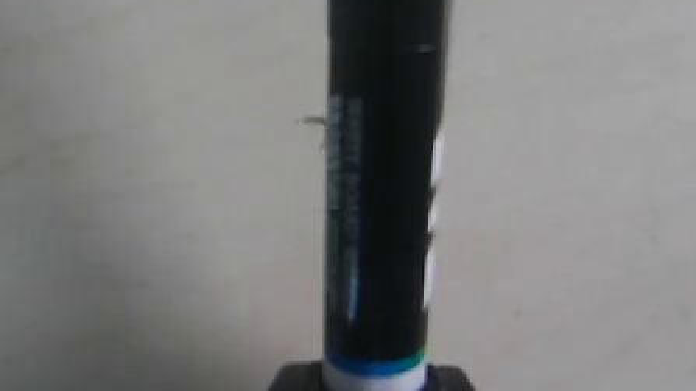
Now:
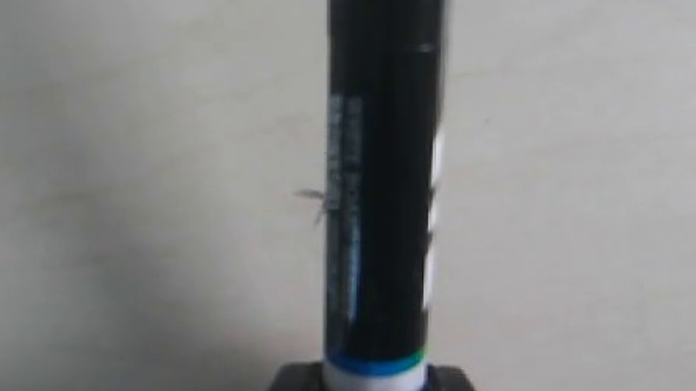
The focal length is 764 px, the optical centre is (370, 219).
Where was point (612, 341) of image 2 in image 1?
[622, 252]
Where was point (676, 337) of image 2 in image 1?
[687, 245]
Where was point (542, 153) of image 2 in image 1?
[537, 70]
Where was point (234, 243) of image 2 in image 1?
[246, 175]
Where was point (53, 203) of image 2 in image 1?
[77, 145]
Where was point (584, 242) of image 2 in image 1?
[586, 155]
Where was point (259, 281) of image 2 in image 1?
[272, 210]
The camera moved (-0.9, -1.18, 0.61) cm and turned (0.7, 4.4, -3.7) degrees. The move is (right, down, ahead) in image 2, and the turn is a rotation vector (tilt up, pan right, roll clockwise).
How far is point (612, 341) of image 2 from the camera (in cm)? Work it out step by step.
Same point in image 1: (622, 252)
Lens distortion: small
With the camera's turn undone = (622, 252) rotated by (-0.7, -4.4, 3.7) degrees = (556, 275)
Parallax in y = 275 - 341 = -66 px
Pixels from centre = 275 - 219 = 56 px
Depth = (focal length * move down - pixels from centre * move ahead) / parallax = (764 * (-1.18) - 56 * 0.61) / (-66) = (-901.52 - 34.16) / (-66) = -935.68 / (-66) = 14.2 cm
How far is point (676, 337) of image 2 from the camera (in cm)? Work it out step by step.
Same point in image 1: (687, 245)
Lens distortion: small
With the camera's turn undone = (687, 245) rotated by (-0.7, -4.4, 3.7) degrees = (618, 271)
Parallax in y = 271 - 337 = -66 px
Pixels from centre = 271 - 219 = 52 px
Depth = (focal length * move down - pixels from centre * move ahead) / parallax = (764 * (-1.18) - 52 * 0.61) / (-66) = (-901.52 - 31.72) / (-66) = -933.24 / (-66) = 14.1 cm
